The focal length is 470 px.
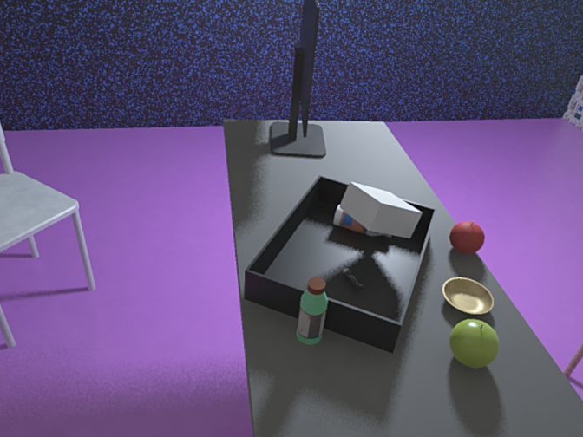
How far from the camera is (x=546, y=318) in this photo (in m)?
2.222

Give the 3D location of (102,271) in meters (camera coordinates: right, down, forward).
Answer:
(-0.880, 0.249, 2.265)

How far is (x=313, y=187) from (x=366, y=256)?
0.716 ft

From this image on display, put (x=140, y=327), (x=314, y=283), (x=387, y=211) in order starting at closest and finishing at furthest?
(x=314, y=283), (x=387, y=211), (x=140, y=327)

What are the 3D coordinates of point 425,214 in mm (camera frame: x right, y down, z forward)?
(322, -10, 1123)

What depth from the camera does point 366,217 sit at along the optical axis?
96.3 centimetres

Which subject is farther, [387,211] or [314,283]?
[387,211]

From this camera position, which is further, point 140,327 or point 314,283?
point 140,327

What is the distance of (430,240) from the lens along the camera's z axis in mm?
1131

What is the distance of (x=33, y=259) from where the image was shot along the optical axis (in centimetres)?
229.7

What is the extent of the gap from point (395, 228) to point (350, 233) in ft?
0.527

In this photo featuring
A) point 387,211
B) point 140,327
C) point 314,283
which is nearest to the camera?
point 314,283

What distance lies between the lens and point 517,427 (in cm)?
74.4

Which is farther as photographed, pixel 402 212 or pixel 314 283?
pixel 402 212

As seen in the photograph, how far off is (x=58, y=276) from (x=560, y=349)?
7.522 ft

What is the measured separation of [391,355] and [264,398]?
242 mm

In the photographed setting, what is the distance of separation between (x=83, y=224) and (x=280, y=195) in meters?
1.681

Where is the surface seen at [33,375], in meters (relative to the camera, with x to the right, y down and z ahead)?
(-0.951, 0.579, 1.801)

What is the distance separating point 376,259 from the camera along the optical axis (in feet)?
3.454

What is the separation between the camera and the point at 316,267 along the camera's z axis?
3.336 ft

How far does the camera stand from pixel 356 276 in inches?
39.51

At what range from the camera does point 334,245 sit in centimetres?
108.2

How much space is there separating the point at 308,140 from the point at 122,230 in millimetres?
1430
